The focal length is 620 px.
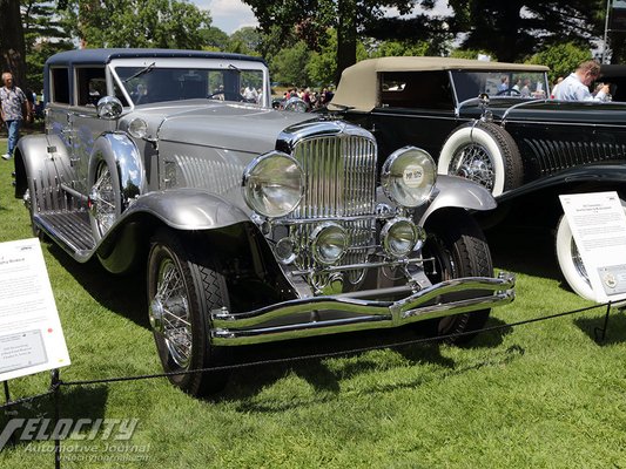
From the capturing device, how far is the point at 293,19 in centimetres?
1667

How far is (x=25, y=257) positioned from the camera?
2.62m

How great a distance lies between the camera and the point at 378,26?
1819cm

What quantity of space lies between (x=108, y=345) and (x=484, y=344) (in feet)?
7.43

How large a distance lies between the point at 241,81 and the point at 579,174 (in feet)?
8.83

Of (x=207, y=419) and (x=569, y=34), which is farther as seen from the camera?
(x=569, y=34)

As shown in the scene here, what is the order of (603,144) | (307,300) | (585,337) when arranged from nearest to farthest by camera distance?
(307,300) → (585,337) → (603,144)

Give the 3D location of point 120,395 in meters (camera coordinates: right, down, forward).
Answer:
(-0.95, 0.80, 3.08)

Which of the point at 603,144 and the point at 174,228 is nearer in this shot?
the point at 174,228

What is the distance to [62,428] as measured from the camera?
9.10 ft

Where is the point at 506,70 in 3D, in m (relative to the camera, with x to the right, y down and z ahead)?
(2.04, -1.73, 6.57)

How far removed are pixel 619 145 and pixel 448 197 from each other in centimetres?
229

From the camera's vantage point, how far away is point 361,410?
2.97 meters

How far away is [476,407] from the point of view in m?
3.03

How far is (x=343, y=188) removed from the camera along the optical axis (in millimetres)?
3205

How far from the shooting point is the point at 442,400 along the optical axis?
10.1 feet

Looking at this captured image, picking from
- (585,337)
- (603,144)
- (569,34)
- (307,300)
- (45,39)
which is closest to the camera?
(307,300)

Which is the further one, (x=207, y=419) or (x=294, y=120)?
(x=294, y=120)

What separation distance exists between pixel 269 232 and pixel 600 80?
6.33 meters

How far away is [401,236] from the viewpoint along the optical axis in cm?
325

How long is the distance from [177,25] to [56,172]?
48.7 m

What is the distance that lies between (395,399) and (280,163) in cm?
130

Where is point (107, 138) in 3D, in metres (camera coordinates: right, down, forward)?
(-1.37, -0.64, 4.17)
